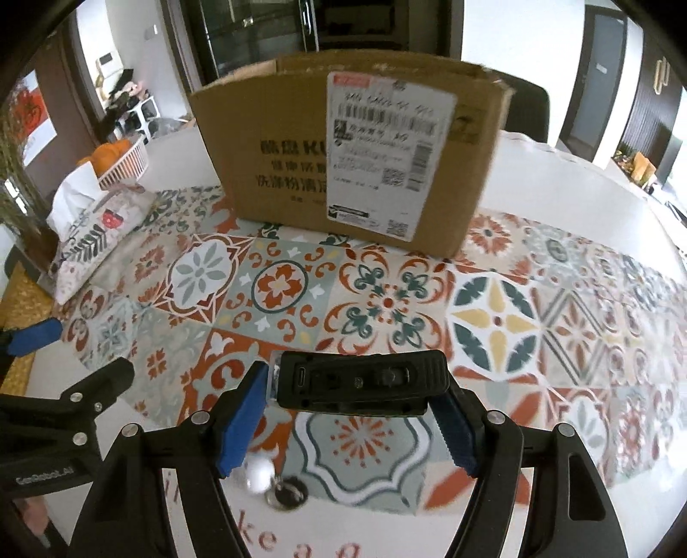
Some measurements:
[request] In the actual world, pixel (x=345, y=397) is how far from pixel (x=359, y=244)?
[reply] about 0.166 metres
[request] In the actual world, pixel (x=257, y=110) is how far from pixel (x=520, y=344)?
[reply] about 0.264 metres
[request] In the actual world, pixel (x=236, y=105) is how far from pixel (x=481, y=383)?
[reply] about 0.268 metres
